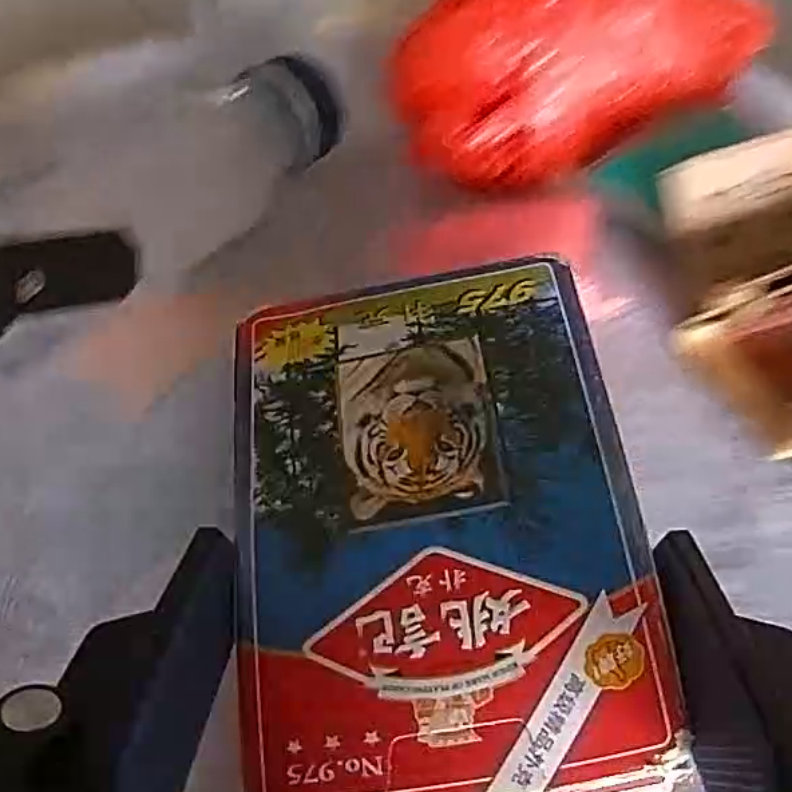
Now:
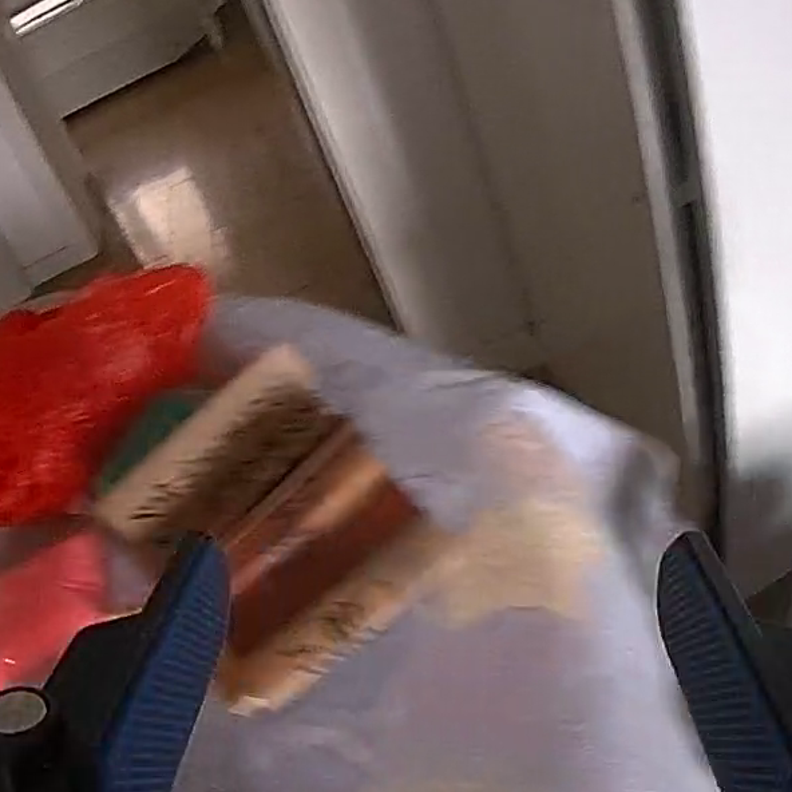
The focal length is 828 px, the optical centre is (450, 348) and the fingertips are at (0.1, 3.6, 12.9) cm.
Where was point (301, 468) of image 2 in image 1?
out of view
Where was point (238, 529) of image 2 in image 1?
out of view
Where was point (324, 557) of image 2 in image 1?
out of view
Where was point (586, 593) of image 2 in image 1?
out of view
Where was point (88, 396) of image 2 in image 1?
[614, 69]
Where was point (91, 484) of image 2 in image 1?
[584, 166]
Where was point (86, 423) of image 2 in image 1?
[603, 98]
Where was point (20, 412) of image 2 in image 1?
[521, 55]
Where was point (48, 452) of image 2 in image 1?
[549, 112]
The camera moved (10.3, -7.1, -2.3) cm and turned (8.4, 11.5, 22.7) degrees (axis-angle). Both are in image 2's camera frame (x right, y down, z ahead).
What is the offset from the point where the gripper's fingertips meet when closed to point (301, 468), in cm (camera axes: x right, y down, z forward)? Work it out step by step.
In image 1: out of view, so can't triangulate
Estimated depth ≈ 24.4 cm
Right of the camera = (x - centre x) * depth / focal length = (301 - 450) * 24.4 / 828 = -4.4 cm
Down from the camera = (y - centre y) * depth / focal length = (468 - 348) * 24.4 / 828 = 3.5 cm
From the fingertips = (right, down, depth) - fingertips = (-4.4, 3.5, 24.4) - (0.1, 3.6, 12.9) = (-4.5, -0.1, 11.5) cm
Between the fingers? no
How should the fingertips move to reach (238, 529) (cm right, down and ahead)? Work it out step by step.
In image 1: out of view, so can't triangulate
Estimated depth ≈ 23.5 cm
Right of the camera ≈ -6.2 cm
Down from the camera ≈ 5.3 cm
From the fingertips = (right, down, depth) - fingertips = (-6.2, 5.3, 23.5) - (0.1, 3.6, 12.9) = (-6.3, 1.7, 10.6) cm
Between the fingers? no
